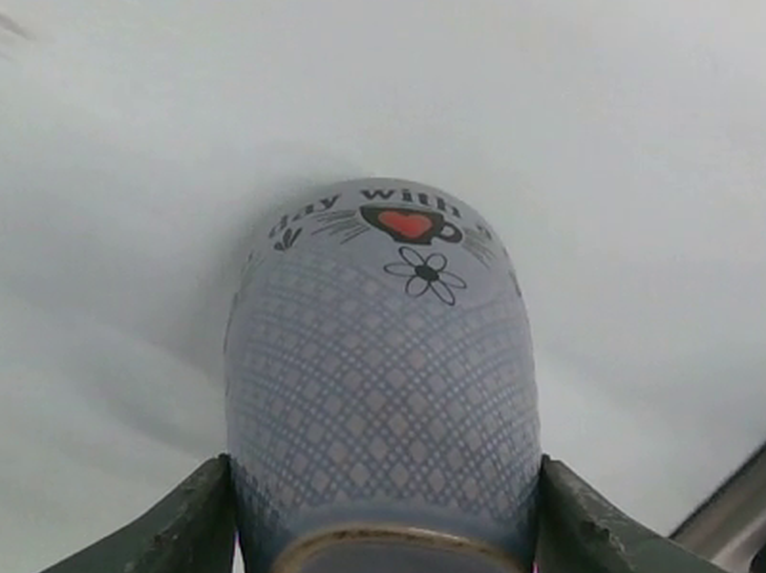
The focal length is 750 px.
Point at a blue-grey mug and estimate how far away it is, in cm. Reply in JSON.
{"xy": [386, 451], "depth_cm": 11.8}
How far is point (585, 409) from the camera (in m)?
0.224
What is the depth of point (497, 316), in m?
0.146
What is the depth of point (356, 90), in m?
0.173
